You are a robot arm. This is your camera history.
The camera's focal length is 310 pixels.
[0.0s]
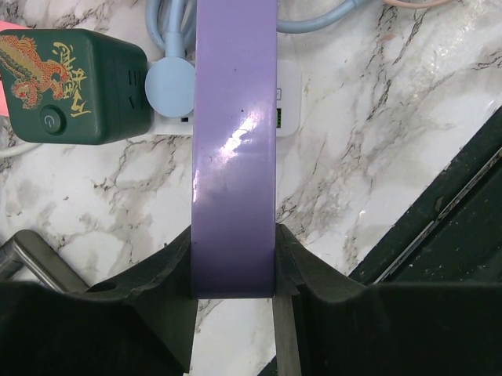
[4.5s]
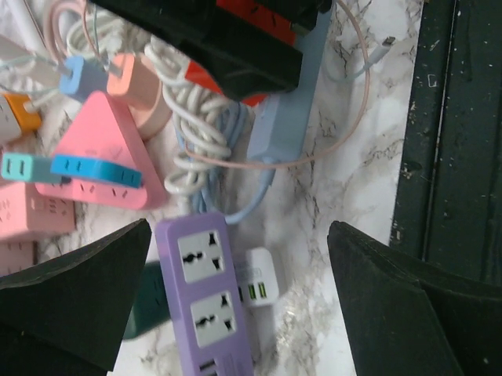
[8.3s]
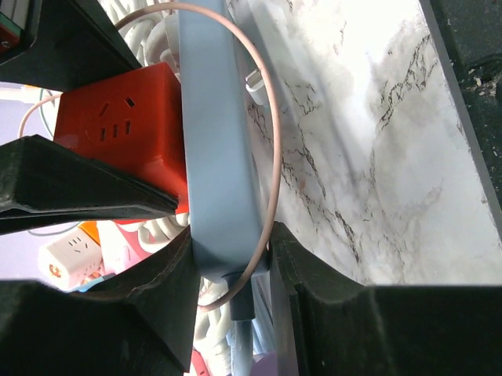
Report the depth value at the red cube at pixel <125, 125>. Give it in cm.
13.6 cm
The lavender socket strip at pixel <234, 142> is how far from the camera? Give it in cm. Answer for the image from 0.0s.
11.3 cm
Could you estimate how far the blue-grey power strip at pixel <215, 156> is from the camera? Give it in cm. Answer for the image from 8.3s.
12.9 cm
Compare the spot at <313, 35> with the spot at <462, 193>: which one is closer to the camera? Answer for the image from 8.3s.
The spot at <462, 193>
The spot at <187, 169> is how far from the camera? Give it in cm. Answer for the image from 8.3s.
13.0 cm
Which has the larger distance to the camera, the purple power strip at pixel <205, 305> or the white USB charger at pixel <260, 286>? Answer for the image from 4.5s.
The white USB charger
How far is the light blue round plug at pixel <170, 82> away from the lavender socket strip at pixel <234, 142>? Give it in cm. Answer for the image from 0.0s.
9.7 cm
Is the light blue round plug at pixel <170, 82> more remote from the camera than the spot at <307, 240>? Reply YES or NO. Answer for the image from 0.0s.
NO
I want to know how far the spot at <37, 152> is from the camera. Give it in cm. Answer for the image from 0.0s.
26.7 cm
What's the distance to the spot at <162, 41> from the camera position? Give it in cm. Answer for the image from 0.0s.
21.7 cm
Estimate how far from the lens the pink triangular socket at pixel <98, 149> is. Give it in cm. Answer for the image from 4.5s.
31.3 cm
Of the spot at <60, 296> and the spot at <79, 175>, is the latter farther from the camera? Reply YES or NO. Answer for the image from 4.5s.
YES
